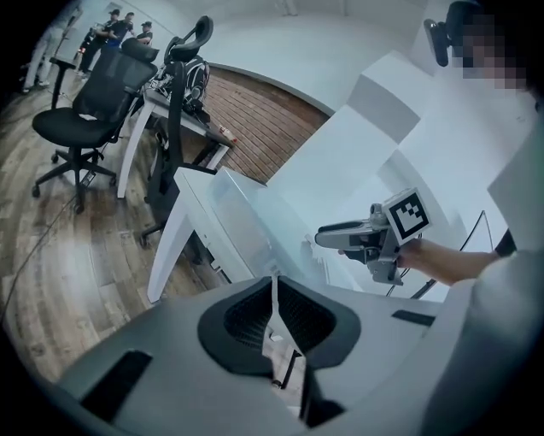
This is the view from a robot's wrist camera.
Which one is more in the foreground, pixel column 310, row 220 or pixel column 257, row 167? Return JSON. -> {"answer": "pixel column 310, row 220"}
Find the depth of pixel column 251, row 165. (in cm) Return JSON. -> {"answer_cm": 106}
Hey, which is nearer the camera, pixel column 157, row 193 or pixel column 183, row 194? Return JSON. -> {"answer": "pixel column 183, row 194"}
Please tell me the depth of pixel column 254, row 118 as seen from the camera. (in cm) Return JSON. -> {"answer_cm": 102}
